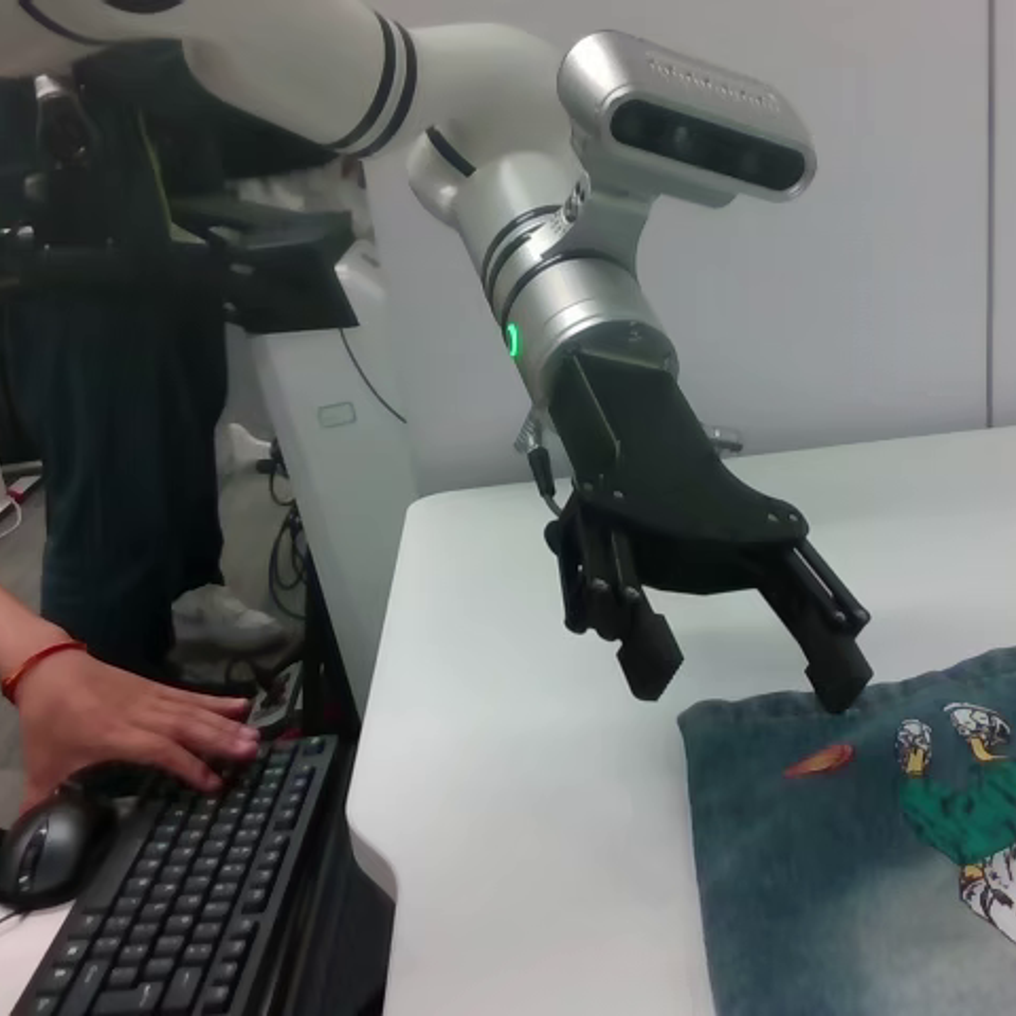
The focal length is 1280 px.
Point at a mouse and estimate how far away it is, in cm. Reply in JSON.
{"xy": [49, 856], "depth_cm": 79.7}
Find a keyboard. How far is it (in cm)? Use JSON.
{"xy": [172, 932], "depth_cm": 72.6}
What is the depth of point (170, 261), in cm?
150.6
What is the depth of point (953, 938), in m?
0.385
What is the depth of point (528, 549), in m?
0.725
